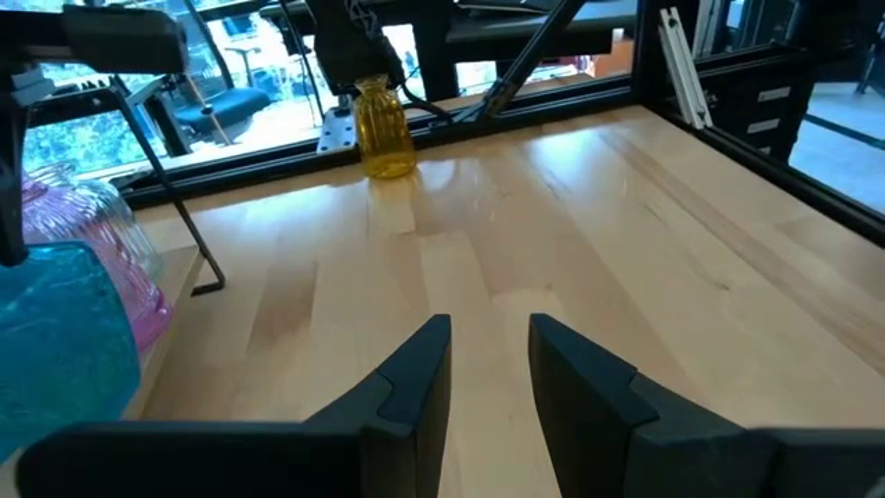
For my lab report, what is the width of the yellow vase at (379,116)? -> 56 millimetres
